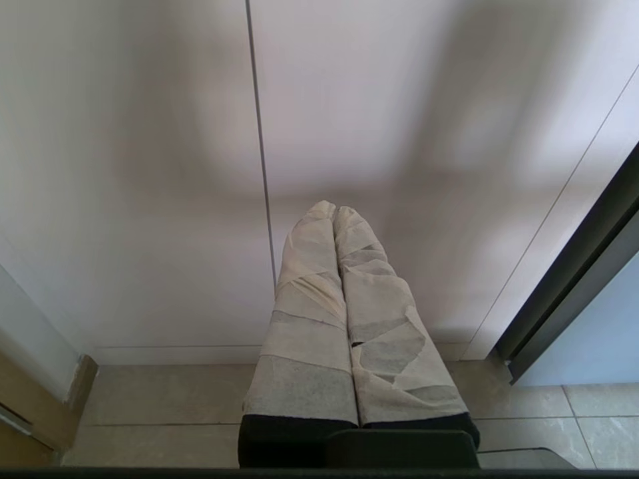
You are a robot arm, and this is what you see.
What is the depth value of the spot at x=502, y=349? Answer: ~1.122 m
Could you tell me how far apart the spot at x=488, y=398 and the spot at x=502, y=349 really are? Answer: ~0.131 m
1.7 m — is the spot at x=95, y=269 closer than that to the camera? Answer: yes
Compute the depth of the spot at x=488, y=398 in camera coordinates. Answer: ~1.073 m
